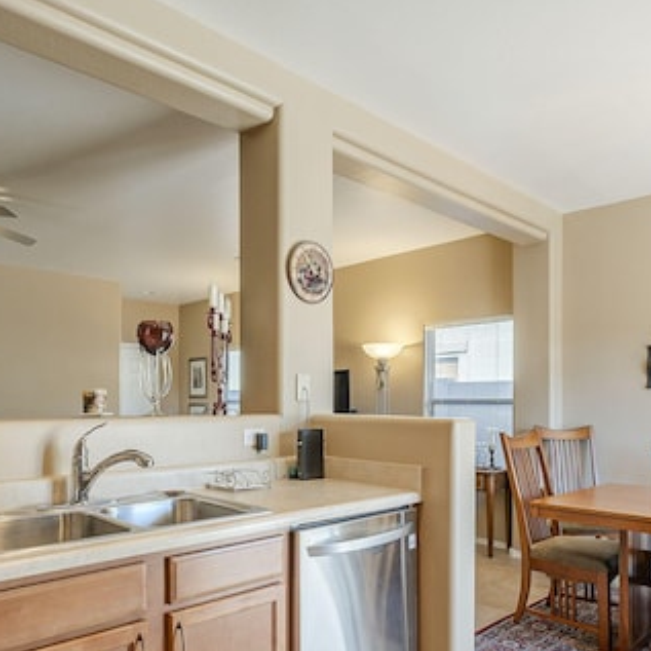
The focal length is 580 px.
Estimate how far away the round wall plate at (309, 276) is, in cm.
272.5
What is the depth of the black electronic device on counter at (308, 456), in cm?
250.8
